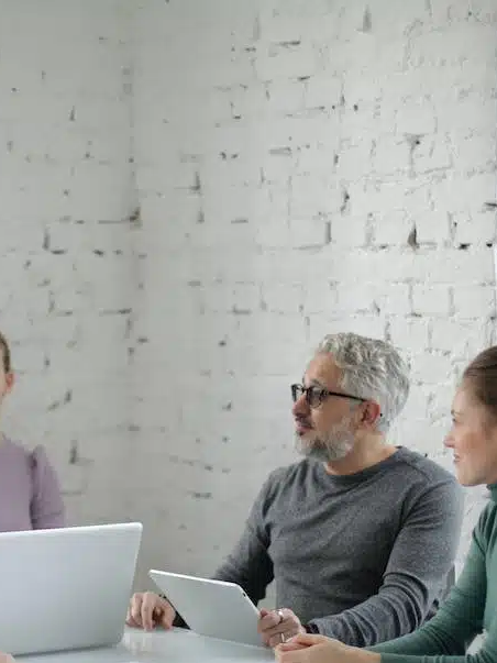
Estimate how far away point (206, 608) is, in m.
2.871
